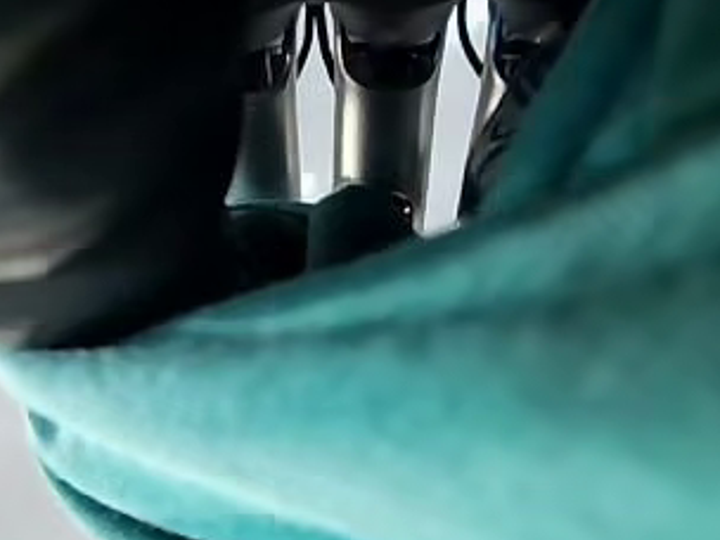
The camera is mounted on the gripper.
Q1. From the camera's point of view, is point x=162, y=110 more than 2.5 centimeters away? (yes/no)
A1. yes

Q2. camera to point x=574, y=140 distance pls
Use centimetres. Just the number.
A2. 6.4

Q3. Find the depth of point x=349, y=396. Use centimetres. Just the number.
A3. 6.1

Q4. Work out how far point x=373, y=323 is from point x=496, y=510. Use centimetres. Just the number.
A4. 1.8

